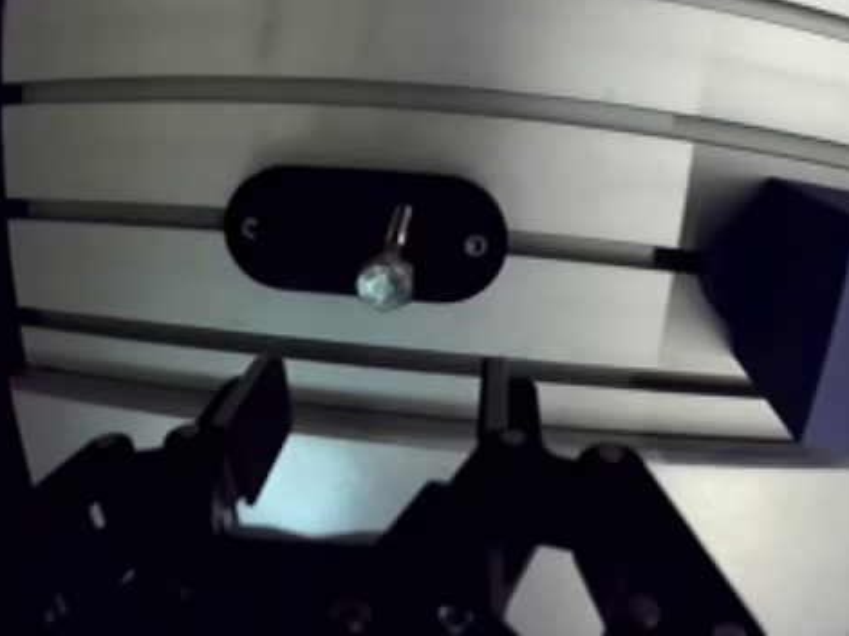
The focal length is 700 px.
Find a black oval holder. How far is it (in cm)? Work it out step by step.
Pixel: (307, 212)
Endpoints: (224, 223), (507, 244)
Apparent size = √((507 - 224)² + (244 - 223)²) = 284 px
Real size ≈ 10.3 cm
Depth = focal length · real size / apparent size = 700 · 10.3 / 284 = 25.4 cm
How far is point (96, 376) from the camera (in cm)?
26.9
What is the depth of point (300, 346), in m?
0.268
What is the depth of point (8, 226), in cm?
24.4
